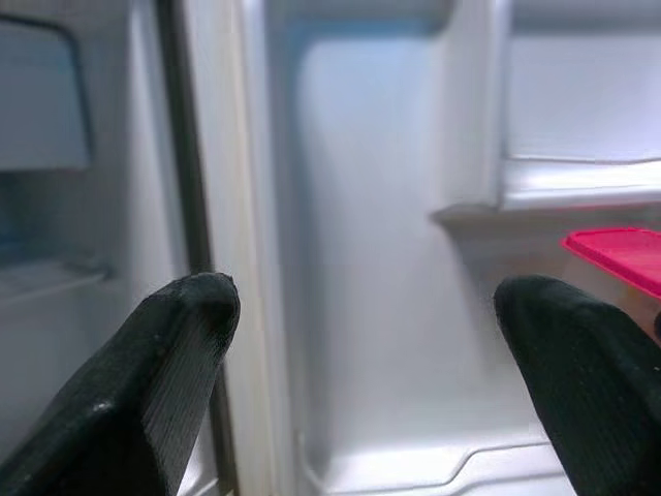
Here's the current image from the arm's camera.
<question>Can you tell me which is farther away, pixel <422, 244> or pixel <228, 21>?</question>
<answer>Pixel <422, 244></answer>
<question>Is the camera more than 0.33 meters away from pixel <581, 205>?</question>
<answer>No</answer>
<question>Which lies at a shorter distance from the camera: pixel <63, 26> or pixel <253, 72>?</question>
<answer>Pixel <253, 72></answer>
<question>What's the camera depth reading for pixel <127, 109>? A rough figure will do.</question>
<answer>Approx. 0.31 meters</answer>
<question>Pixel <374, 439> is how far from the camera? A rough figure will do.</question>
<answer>Approx. 0.34 meters</answer>
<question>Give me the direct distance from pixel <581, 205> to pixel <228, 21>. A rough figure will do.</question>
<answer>Approx. 0.22 meters</answer>
